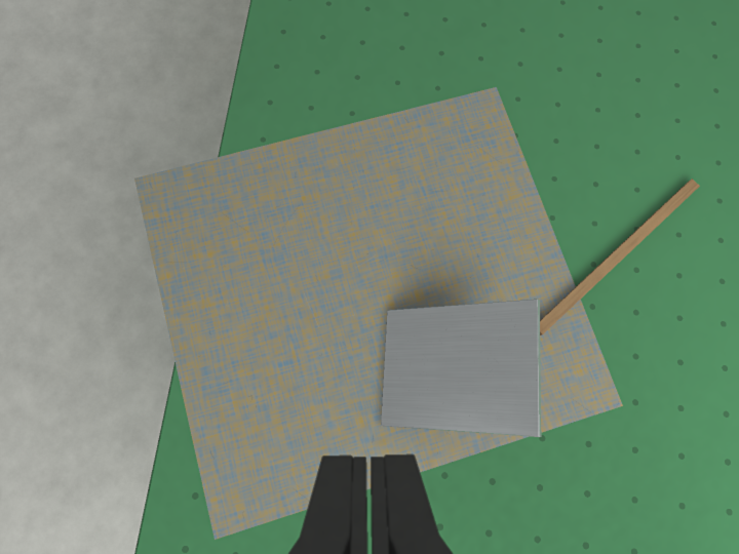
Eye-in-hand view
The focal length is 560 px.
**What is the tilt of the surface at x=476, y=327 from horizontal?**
39°

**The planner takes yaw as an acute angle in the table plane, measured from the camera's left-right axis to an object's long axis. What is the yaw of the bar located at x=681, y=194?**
41°

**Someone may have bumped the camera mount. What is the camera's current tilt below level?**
76°

